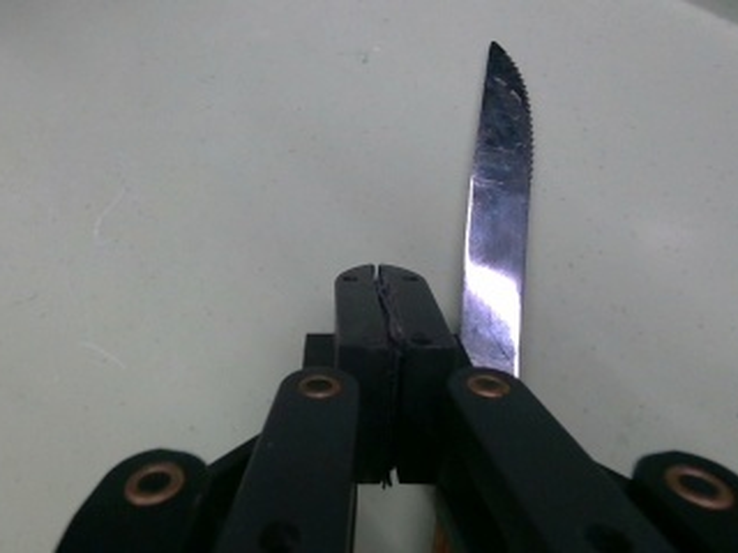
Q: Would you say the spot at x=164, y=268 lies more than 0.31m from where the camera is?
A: no
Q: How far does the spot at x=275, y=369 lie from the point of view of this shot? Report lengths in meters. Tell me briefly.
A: About 0.12m from the camera.
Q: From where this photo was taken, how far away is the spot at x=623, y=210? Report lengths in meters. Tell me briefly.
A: The camera is 0.13m from the spot at x=623, y=210.
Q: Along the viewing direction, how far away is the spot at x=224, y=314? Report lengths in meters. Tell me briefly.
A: Depth: 0.12m.
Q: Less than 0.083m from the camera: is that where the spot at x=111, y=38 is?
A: no
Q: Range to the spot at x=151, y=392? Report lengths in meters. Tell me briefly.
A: Somewhere near 0.12m.
